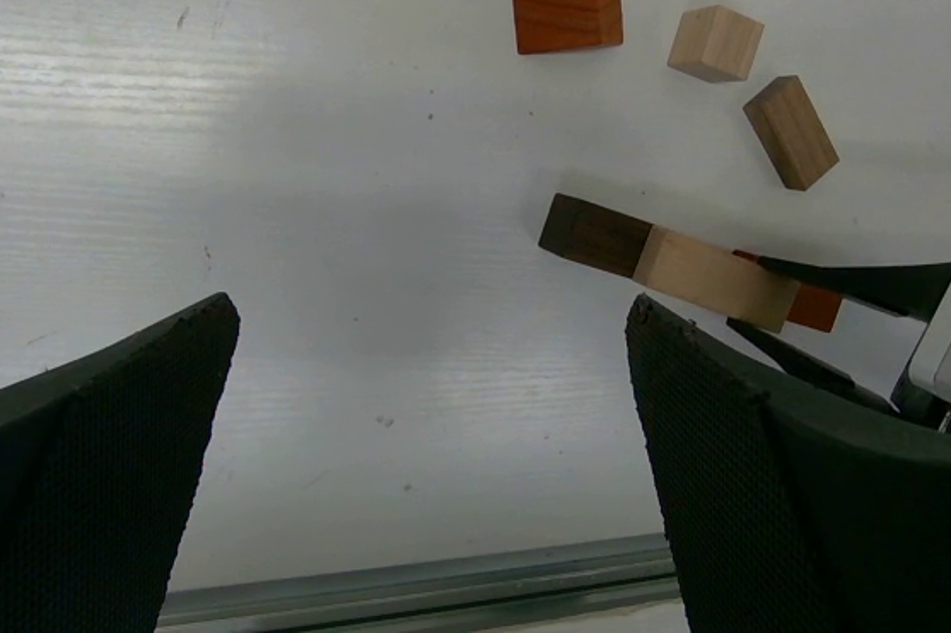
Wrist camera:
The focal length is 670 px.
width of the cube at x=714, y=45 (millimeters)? 41 mm
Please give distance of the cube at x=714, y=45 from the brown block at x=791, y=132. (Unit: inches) Just about 3.1 in.
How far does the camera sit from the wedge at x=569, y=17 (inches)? Roughly 12.3 in.
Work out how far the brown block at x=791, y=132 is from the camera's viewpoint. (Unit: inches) The camera is 14.4 in from the brown block at x=791, y=132.
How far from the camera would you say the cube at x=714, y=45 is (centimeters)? Approximately 32.7 cm.
